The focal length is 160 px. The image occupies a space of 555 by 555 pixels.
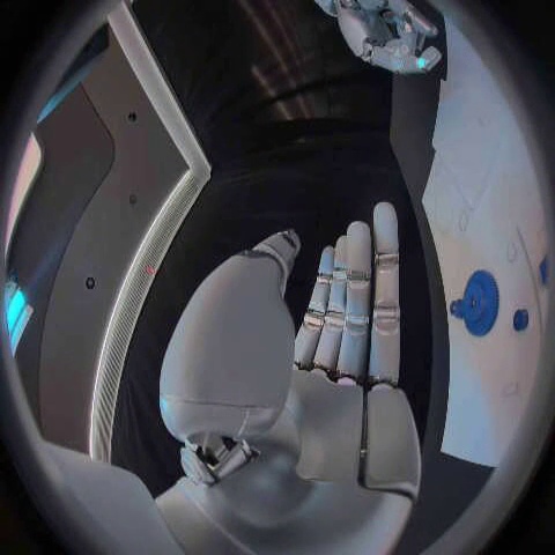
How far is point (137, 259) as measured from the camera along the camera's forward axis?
88.0 centimetres
